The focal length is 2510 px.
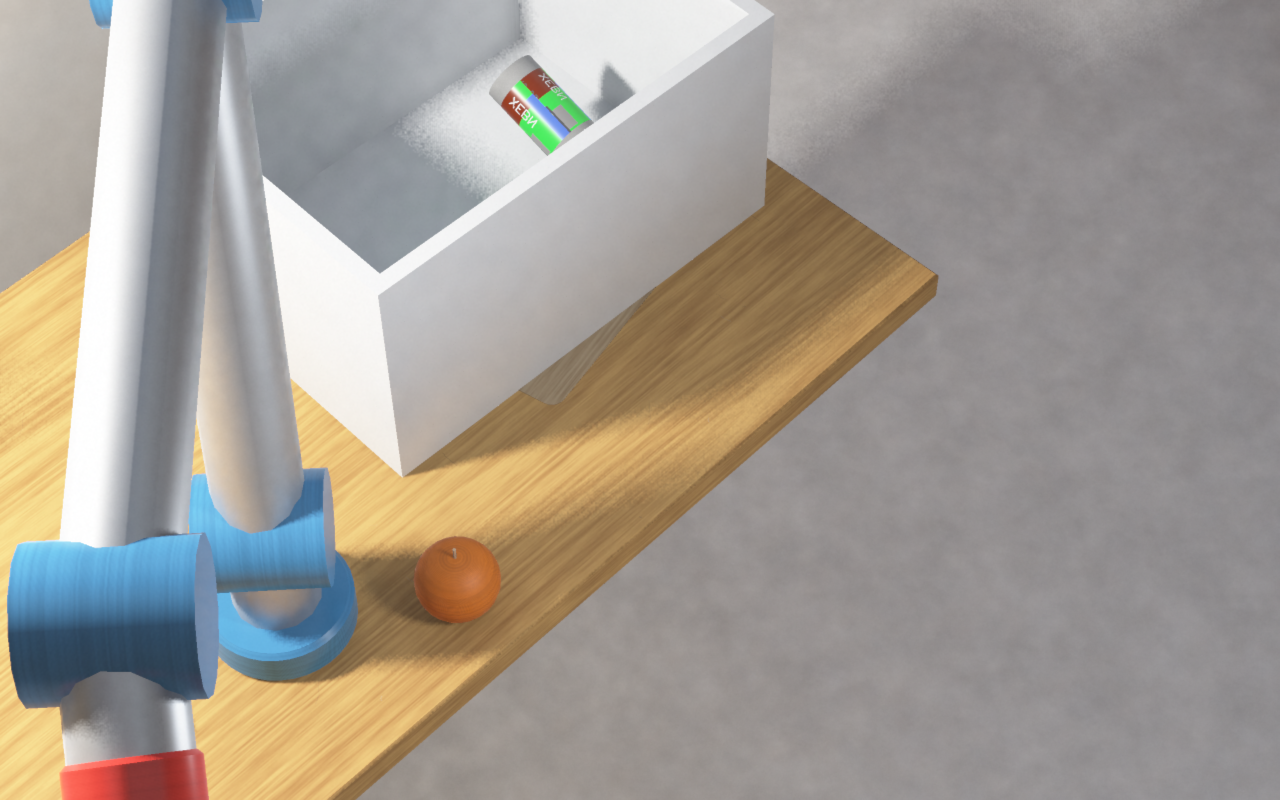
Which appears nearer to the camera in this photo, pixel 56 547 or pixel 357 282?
pixel 56 547

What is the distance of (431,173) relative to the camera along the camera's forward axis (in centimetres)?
212.1

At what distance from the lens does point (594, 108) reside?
7.106 ft

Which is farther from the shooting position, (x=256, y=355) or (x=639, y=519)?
(x=639, y=519)

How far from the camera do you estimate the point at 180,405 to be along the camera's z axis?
4.324ft

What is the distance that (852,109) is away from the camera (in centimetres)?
309.8

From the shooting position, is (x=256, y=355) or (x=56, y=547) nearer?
(x=56, y=547)

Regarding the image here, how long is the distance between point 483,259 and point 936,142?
1.34 m

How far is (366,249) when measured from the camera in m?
2.07

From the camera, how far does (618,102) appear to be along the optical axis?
7.072ft

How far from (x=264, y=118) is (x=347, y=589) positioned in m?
0.42

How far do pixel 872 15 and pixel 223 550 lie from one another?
5.548ft

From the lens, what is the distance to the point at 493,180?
2.12 meters

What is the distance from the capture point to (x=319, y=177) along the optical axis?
2119 millimetres

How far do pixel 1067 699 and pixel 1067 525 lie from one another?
0.22 metres

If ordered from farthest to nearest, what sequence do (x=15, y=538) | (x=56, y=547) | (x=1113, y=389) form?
(x=1113, y=389)
(x=15, y=538)
(x=56, y=547)

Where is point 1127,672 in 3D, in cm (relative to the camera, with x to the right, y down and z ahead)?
(50.7, 28.3, 261.1)

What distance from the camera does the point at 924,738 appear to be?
8.413 feet

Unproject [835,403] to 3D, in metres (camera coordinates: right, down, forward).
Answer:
(0.220, 0.004, 2.824)

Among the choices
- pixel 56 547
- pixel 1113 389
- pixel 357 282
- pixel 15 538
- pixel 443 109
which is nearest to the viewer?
pixel 56 547

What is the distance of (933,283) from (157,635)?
3.185ft

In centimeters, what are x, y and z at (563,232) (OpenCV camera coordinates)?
(-5.8, -12.6, 189.1)

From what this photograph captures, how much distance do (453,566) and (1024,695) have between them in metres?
0.96
